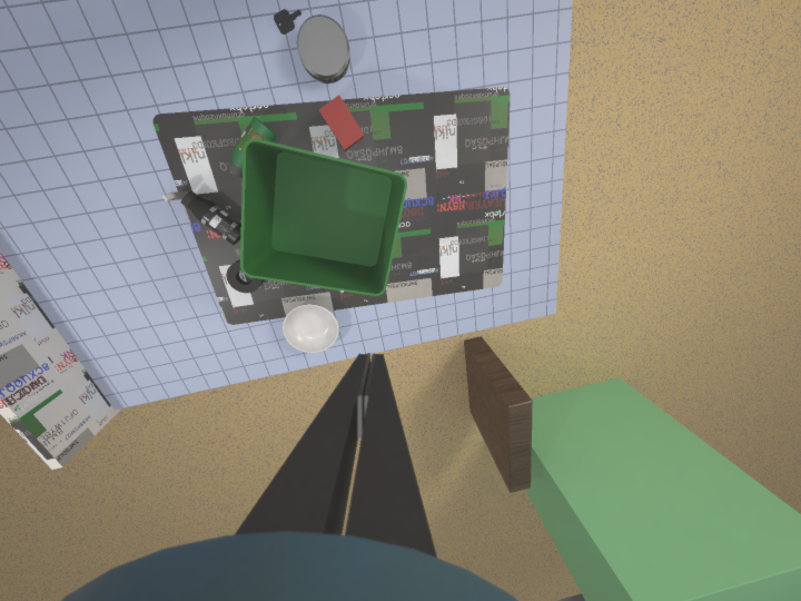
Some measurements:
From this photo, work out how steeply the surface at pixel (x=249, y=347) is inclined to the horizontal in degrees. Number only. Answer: 0
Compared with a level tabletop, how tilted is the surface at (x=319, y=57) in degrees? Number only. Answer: 0
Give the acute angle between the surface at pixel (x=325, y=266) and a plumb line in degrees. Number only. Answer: 0
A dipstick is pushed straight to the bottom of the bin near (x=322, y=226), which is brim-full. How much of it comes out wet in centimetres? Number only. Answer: 17
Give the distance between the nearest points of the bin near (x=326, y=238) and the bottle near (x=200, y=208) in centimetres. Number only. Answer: 4
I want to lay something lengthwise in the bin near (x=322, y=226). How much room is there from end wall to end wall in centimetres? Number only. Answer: 22
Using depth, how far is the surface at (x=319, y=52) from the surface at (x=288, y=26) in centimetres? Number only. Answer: 7
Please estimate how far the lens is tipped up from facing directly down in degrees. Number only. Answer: 24
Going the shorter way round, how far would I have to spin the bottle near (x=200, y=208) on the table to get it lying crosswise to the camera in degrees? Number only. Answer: 44
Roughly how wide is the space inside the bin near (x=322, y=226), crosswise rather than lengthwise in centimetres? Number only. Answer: 19
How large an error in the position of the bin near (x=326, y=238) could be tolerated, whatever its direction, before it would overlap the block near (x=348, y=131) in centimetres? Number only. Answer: 2
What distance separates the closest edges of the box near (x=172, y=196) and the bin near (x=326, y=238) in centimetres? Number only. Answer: 15
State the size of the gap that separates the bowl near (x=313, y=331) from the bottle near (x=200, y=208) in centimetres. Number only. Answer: 17
